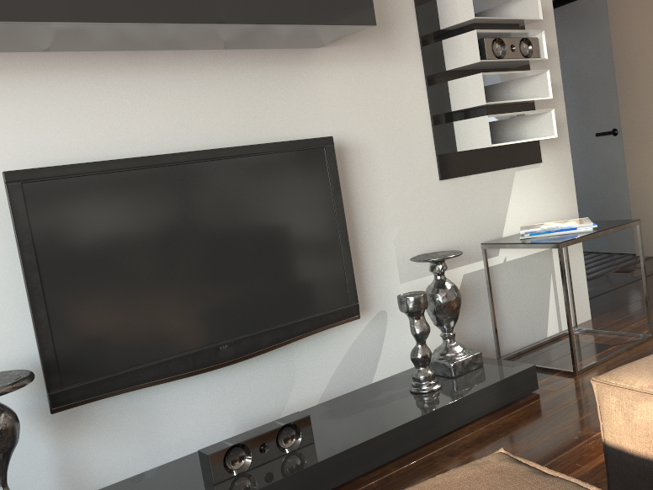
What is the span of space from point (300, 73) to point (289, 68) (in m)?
0.05

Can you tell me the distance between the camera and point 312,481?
229cm

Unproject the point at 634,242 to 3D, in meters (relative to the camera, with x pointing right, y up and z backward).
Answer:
(2.39, 0.01, -5.52)

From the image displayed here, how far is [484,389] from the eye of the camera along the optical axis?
106 inches

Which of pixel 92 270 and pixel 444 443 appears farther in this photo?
pixel 444 443

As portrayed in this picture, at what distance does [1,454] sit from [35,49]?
1141 millimetres

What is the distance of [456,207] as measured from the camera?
329 cm

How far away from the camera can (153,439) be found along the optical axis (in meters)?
2.52

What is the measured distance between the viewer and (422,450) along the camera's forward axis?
2.52 meters

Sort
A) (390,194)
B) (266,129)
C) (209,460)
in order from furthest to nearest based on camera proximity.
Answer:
(390,194) > (266,129) > (209,460)

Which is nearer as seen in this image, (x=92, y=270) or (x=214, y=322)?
(x=92, y=270)

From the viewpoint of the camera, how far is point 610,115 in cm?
551

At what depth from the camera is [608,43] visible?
5.39 m

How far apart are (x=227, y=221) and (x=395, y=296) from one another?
0.88 metres

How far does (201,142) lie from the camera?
2619 mm

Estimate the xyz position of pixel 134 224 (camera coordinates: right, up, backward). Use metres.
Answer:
(-0.58, 0.06, -2.35)

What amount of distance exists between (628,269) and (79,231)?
154 inches

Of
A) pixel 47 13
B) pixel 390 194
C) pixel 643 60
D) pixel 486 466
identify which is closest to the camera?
pixel 486 466

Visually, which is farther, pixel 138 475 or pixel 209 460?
pixel 138 475

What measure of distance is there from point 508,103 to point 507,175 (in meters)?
0.37

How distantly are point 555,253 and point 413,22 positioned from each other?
138 centimetres

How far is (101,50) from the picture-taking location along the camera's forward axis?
95.2 inches

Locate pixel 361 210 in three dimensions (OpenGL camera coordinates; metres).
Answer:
(0.14, 0.14, -2.99)
